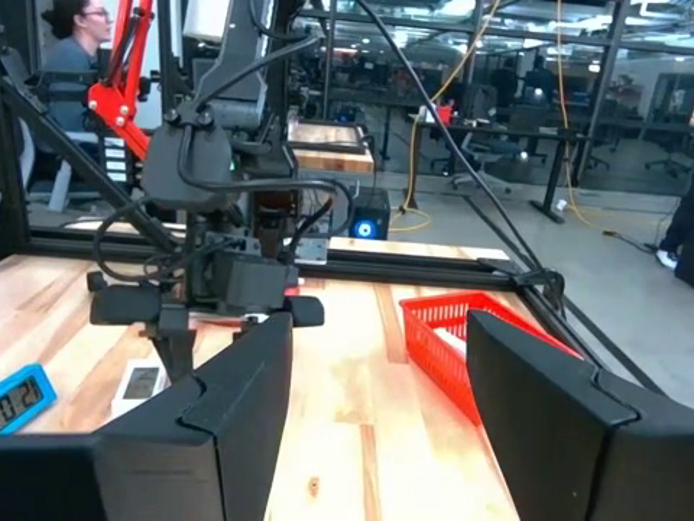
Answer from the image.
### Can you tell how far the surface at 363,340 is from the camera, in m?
0.533 m

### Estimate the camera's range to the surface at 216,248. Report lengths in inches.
14.4 in

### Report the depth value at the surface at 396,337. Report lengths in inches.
21.4 in

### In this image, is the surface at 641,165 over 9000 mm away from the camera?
no

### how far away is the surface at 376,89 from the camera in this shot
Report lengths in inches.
163.1 in

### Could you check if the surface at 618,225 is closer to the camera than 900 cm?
yes

